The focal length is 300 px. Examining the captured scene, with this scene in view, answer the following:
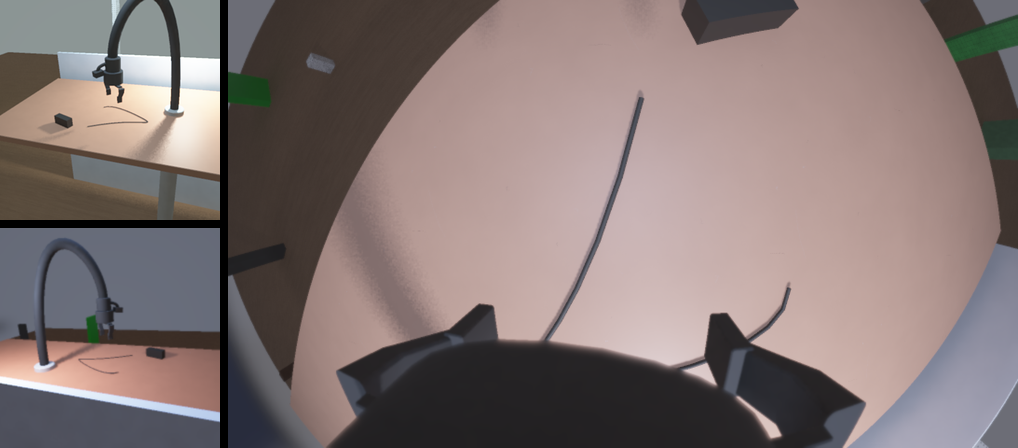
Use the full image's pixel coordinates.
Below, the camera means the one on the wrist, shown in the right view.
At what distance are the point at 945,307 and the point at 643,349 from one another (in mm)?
457

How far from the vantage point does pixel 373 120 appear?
1.091 m

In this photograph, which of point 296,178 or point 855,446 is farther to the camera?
point 296,178

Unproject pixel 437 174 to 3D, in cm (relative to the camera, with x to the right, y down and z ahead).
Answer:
(-15.9, -4.3, 21.6)

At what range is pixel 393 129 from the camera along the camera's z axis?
21.0cm

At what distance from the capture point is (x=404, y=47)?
1038 millimetres

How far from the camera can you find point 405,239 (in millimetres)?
224

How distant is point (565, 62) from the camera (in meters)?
0.203

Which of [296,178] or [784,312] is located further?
[296,178]

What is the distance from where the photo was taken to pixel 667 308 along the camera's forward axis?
230 millimetres

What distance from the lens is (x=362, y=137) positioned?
1102mm

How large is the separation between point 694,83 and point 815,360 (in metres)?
0.291

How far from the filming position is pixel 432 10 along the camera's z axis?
1010 millimetres

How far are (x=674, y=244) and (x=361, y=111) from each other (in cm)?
181.1

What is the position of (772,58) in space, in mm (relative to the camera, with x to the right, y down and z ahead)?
(126, -139, 200)

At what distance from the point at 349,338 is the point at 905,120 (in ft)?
2.339
